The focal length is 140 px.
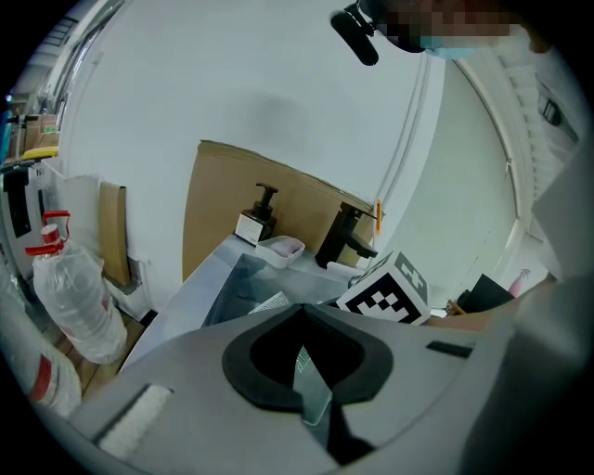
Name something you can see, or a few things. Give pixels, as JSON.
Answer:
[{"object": "scrubber", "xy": [268, 301]}]

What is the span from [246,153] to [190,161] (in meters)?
0.183

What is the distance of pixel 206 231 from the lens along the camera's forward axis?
39.8 cm

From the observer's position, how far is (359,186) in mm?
410

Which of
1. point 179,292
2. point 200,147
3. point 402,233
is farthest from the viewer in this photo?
point 402,233

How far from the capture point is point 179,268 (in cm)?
45.2

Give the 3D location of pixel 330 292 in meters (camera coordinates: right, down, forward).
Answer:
(0.082, 0.141, 0.328)

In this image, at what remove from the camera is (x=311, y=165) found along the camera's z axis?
0.376m

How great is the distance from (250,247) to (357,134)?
1.456ft

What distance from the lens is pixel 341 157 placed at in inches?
14.73

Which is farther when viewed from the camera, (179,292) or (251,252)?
(251,252)

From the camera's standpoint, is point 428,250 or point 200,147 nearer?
point 200,147

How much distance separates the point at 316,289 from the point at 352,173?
1.158 ft

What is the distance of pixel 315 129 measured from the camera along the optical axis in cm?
34.0

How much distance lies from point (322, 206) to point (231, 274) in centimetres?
29.5

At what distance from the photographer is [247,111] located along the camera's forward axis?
305mm

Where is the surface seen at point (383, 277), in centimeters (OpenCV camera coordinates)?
(7.3, 3.6, 10.5)

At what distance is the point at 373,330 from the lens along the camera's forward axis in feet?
0.204
